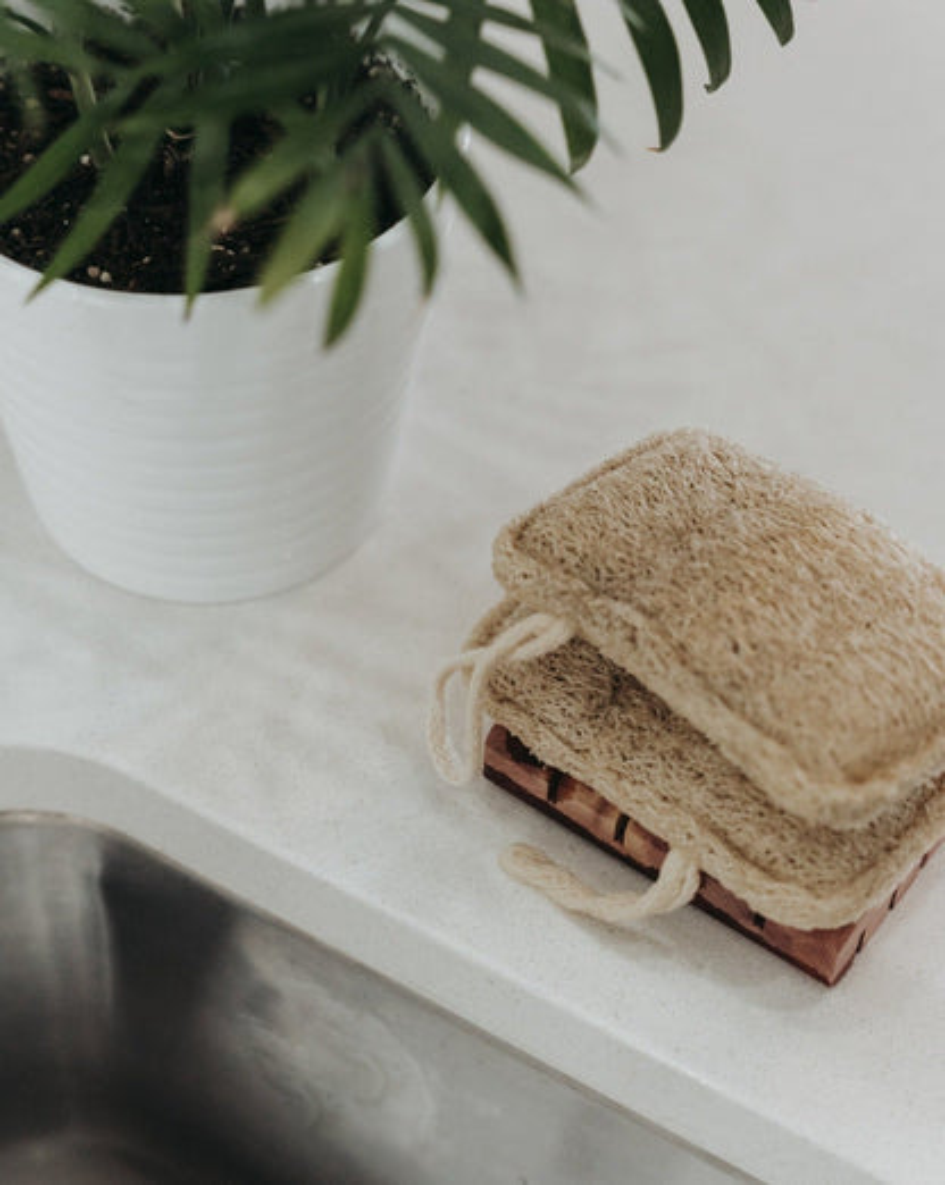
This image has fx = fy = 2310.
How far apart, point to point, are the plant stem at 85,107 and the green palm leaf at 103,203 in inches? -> 3.3 inches
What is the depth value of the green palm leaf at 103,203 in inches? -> 22.9 inches
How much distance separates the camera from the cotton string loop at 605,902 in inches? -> 26.0 inches
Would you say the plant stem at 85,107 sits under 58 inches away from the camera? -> Yes
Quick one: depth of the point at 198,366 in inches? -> 25.7 inches
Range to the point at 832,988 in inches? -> 26.3 inches
